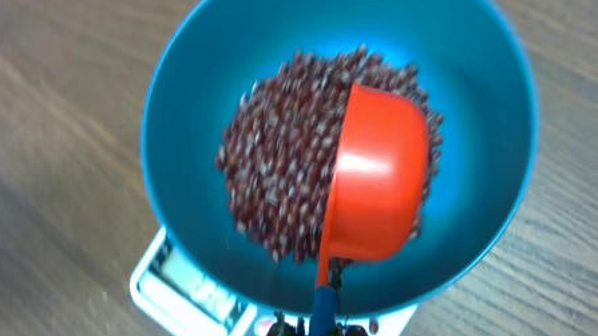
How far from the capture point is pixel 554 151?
25.7 centimetres

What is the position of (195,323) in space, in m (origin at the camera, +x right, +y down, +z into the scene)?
(-0.061, 0.093, 0.260)

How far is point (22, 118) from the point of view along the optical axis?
0.340 m

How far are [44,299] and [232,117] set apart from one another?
0.604ft

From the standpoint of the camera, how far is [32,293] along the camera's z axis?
0.303 meters

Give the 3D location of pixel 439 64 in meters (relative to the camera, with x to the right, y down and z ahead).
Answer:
(0.075, -0.054, 0.227)

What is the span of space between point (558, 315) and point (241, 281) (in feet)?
0.603

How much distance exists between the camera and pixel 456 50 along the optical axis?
0.210m

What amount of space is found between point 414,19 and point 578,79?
129 millimetres

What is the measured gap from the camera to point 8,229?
0.319 meters

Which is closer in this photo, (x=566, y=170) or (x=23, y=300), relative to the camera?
(x=566, y=170)

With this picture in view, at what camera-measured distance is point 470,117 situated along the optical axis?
0.216m

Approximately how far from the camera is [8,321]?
0.302 meters

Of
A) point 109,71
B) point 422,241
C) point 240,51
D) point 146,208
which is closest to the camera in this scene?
point 422,241

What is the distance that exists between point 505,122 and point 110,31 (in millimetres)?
293

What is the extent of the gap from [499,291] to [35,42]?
0.380 meters

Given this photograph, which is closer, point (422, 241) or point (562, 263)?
point (422, 241)

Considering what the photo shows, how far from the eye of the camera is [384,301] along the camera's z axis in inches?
6.79

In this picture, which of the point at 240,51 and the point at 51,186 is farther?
the point at 51,186

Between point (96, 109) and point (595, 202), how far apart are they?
1.117ft

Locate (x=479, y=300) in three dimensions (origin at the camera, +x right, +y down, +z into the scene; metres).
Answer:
(0.107, 0.078, 0.245)

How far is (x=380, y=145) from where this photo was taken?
0.132 meters

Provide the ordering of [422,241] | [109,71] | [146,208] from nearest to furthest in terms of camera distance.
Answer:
[422,241] → [146,208] → [109,71]
